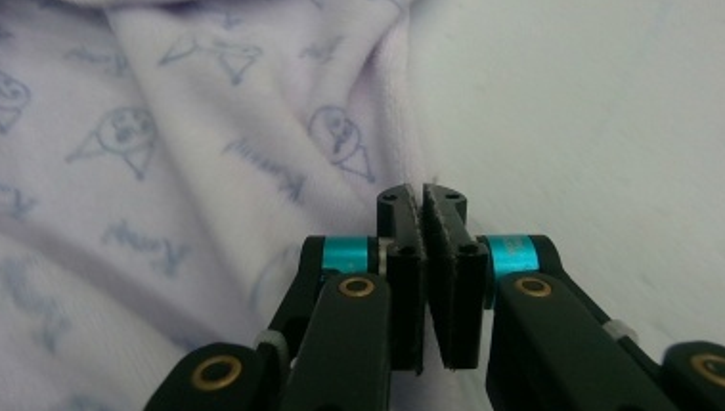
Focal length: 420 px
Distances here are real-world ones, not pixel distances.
The estimated distance from pixel (528, 406) to pixel (683, 180) is 9.5 cm.
Pixel (683, 180) is farther from the camera than pixel (580, 392) by 6.8 cm.
Along the camera's viewing axis, pixel (4, 234) is 12.2 cm out.
Relative to the camera, pixel (513, 127) sits at a depth of 12.8 cm.
